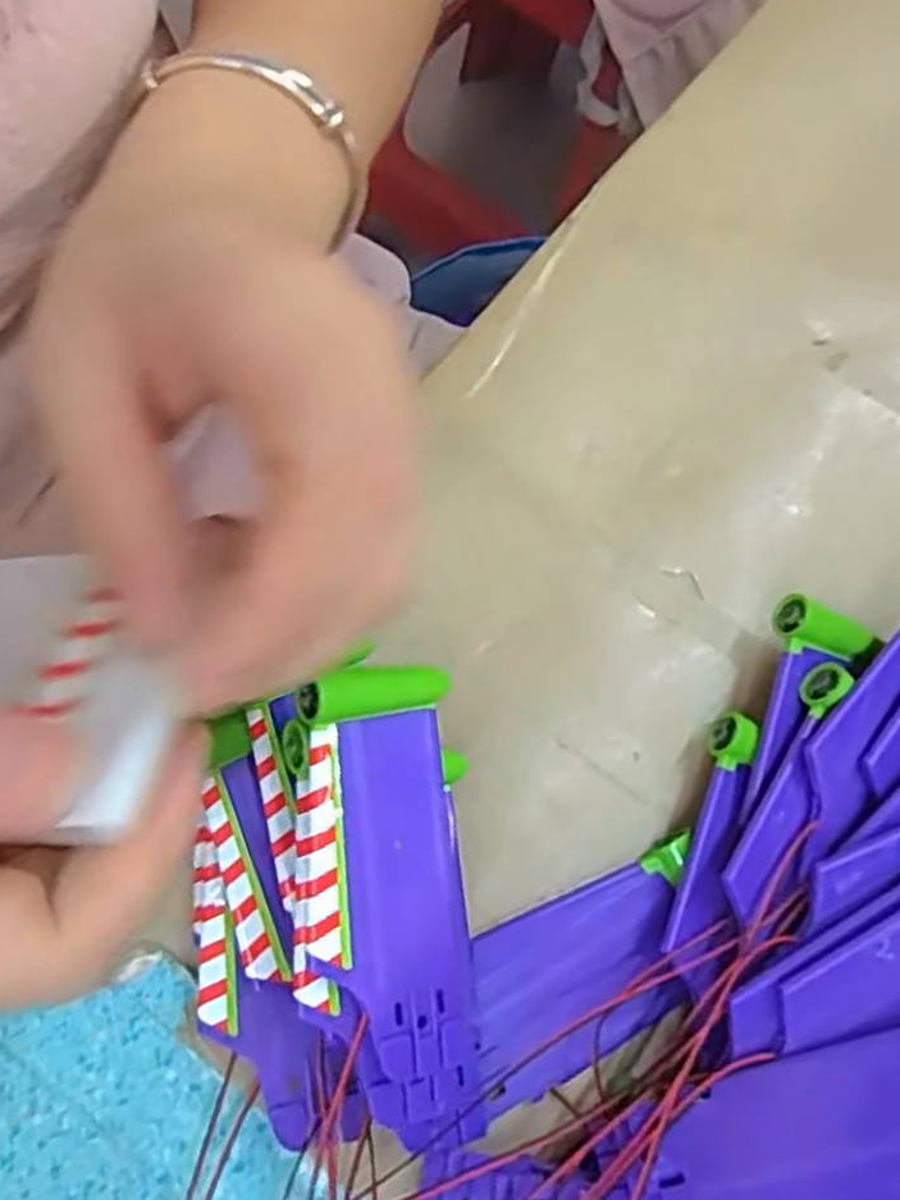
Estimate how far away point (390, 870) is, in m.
0.220
